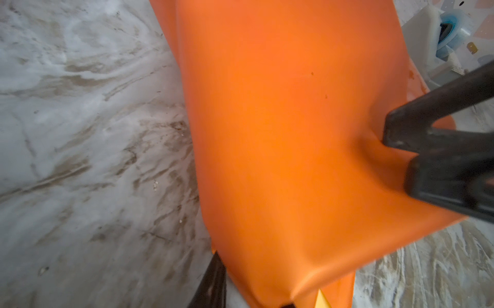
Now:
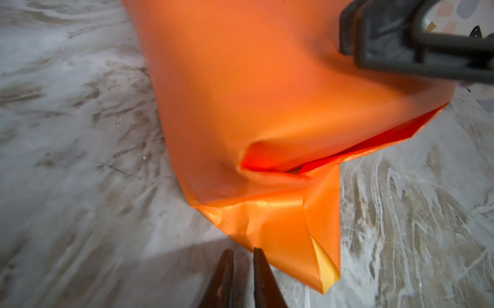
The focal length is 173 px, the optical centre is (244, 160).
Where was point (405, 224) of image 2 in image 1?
[427, 265]
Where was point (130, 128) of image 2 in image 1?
[166, 192]
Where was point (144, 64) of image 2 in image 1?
[174, 118]
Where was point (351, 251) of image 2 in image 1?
[372, 298]
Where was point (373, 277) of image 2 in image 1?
out of view
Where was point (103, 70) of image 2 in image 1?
[137, 131]
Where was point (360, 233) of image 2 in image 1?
[380, 279]
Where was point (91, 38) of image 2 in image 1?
[124, 97]
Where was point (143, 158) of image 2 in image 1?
[180, 221]
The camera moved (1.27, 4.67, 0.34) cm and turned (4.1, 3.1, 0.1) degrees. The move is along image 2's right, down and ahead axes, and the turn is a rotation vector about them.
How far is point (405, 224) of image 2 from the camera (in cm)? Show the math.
Match in image 1: (427, 265)
Lens distortion: small, but non-square pixels can throw off triangulation
Estimated depth ~ 15.7 cm
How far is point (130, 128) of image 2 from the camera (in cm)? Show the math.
Match in image 1: (166, 192)
Lens distortion: small
Corrected for the turn = (166, 192) rotated by (-4.1, -3.1, -0.1) degrees = (153, 206)
Parallax in y = 206 - 128 = 78 px
Pixels from centre = 206 - 160 = 46 px
Depth = (focal length * move down - pixels from centre * move ahead) / parallax = (173 * 4.67 - 46 * 0.34) / 78 = (807.91 - 15.64) / 78 = 792.27 / 78 = 10.2 cm
